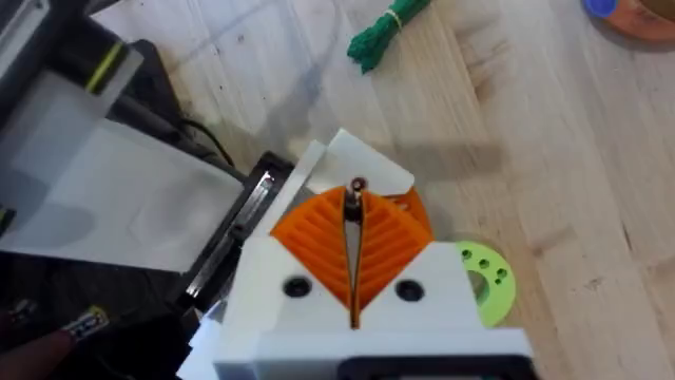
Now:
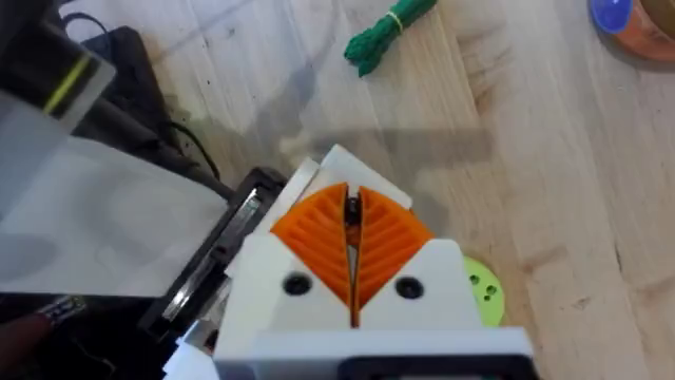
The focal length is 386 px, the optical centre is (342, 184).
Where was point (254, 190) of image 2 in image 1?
[267, 172]
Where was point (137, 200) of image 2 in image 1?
[163, 174]
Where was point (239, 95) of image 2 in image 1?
[250, 97]
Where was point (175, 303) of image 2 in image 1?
[198, 280]
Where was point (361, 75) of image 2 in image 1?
[364, 72]
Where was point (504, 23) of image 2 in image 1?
[499, 15]
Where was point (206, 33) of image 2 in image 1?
[217, 41]
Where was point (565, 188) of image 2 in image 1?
[569, 170]
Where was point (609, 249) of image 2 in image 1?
[617, 228]
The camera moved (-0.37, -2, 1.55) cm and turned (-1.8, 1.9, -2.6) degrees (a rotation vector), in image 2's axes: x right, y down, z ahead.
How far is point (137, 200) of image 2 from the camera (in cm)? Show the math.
In image 1: (163, 174)
Lens distortion: small
Without the rotation = (163, 174) rotated by (1.8, -1.9, 2.6) degrees = (148, 153)
Disparity in y = 153 - 200 = -47 px
Pixels from centre = 153 - 184 = -31 px
Depth = (focal length * move down - pixels from centre * move ahead) / disparity = (386 * (-2) - (-31) * 1.55) / (-47) = (-772 - (-48.05)) / (-47) = -723.95 / (-47) = 15.4 cm
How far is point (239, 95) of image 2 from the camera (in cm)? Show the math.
In image 1: (250, 97)
Lens distortion: small
Without the rotation = (250, 97) rotated by (1.8, -1.9, 2.6) degrees = (240, 79)
Disparity in y = 79 - 95 = -16 px
Pixels from centre = 79 - 184 = -105 px
Depth = (focal length * move down - pixels from centre * move ahead) / disparity = (386 * (-2) - (-105) * 1.55) / (-16) = (-772 - (-162.75)) / (-16) = -609.25 / (-16) = 38.1 cm
